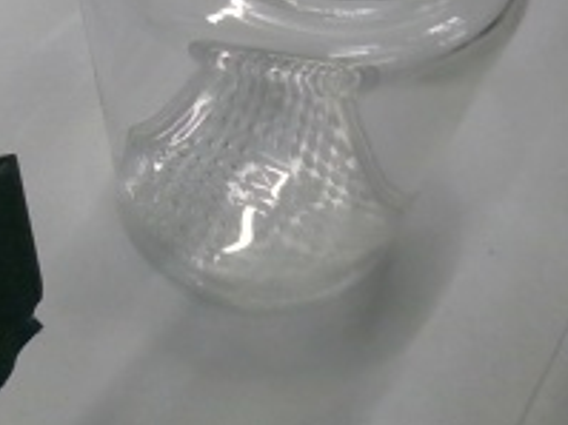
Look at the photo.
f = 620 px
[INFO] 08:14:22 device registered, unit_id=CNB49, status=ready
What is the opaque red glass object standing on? The glass object is clear rather than opaque red, and it is on a pale, whitish surface.
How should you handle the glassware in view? Grip it gently and steadily, since it looks like glass and could slip or break.
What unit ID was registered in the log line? CNB49
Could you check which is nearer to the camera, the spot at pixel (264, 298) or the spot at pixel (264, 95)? spot at pixel (264, 298)
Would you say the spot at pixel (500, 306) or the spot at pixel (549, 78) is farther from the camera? spot at pixel (549, 78)
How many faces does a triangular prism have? A triangular prism has five faces: two triangles and three quadrilaterals.
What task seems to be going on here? Possibly picking up or moving glassware
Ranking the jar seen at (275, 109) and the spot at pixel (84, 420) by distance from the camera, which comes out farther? jar seen at (275, 109)
